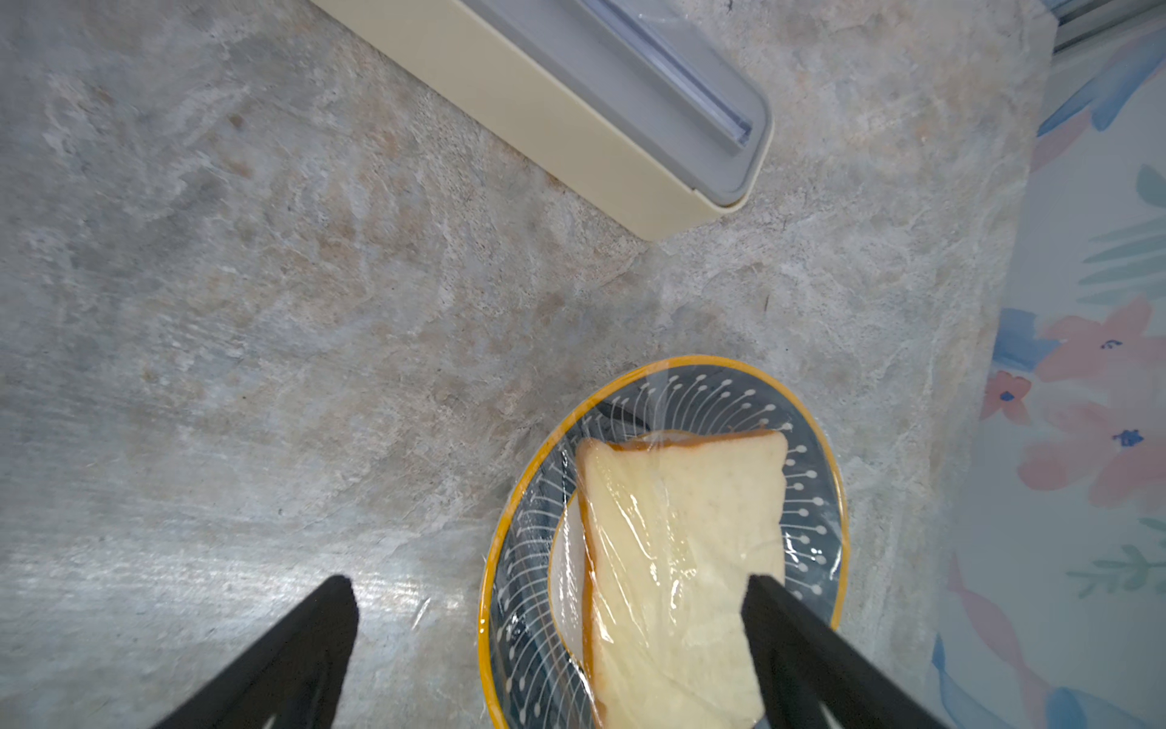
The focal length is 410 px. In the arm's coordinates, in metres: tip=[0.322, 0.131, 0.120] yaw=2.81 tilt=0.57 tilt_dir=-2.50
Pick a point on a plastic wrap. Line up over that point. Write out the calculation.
Plastic wrap: at (678, 489)
Going straight down, the gripper lands at: (484, 476)
Error right in the picture ≈ 0.083 m
Error up in the picture ≈ -0.003 m
Picture right, in the arm's axes = (cos(yaw), sin(yaw)) = (cos(2.81), sin(2.81)) = (-0.946, 0.326)
Picture up, in the arm's axes = (-sin(yaw), cos(yaw)) = (-0.326, -0.946)
Move = error right * picture right + error up * picture up = 0.083 * (-0.946, 0.326) + (-0.003) * (-0.326, -0.946) = (-0.078, 0.030) m
New position = tip + move = (0.322, 0.131) + (-0.078, 0.030) = (0.244, 0.161) m
Distance to move = sqrt((-0.078)^2 + 0.030^2) = 0.084 m
Lined up already (within 0.02 m)? 0.084 >= 0.02, so no
